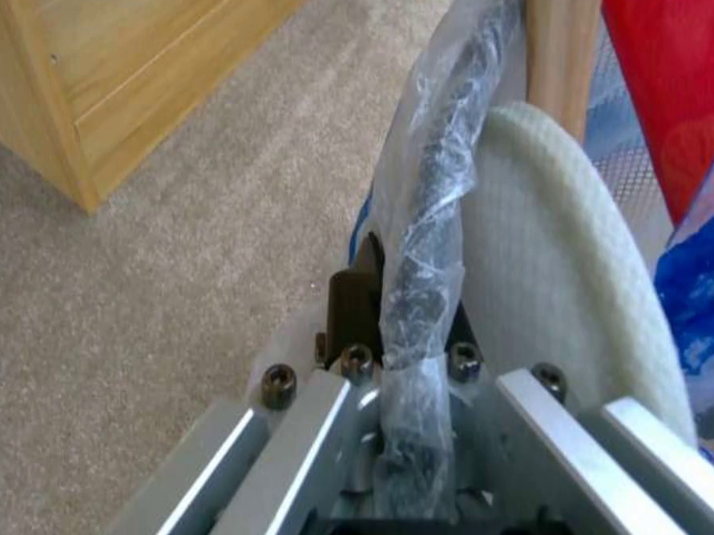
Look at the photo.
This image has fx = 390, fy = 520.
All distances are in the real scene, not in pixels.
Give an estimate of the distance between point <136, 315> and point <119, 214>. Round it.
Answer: About 10 cm
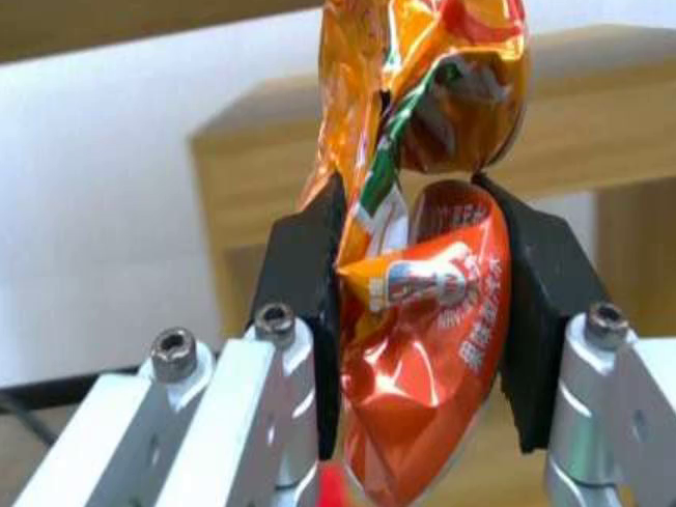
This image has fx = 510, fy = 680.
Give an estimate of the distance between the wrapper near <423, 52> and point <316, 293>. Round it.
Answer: About 5 cm
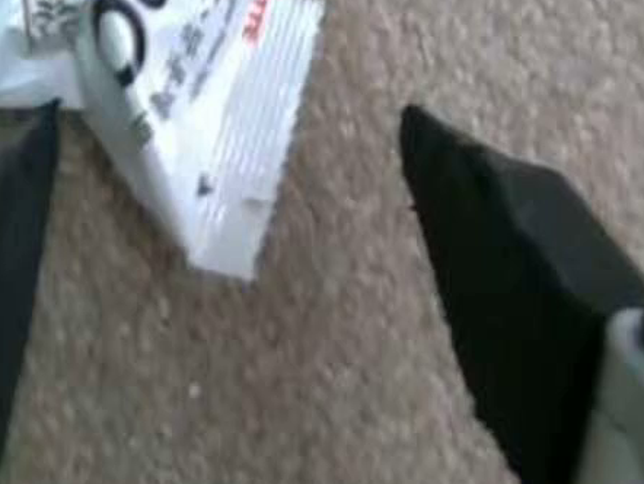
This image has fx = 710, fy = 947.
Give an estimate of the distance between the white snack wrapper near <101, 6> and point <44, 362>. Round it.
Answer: About 5 cm
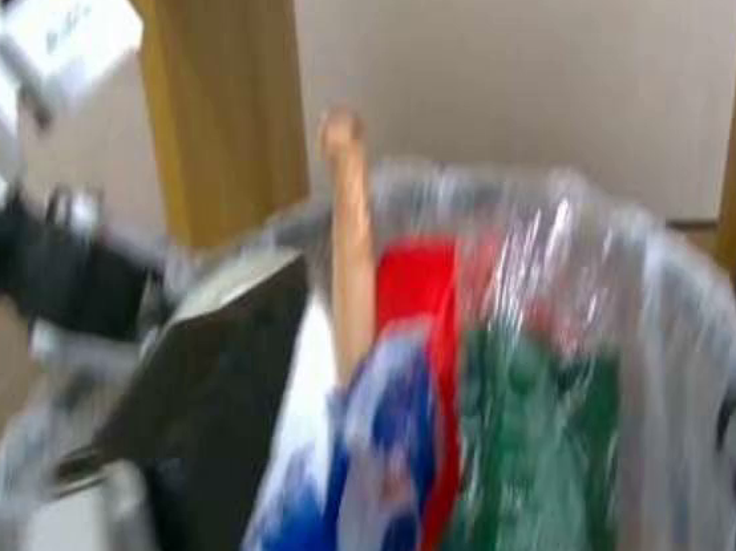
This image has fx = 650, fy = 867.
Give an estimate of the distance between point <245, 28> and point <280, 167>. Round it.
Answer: About 13 cm
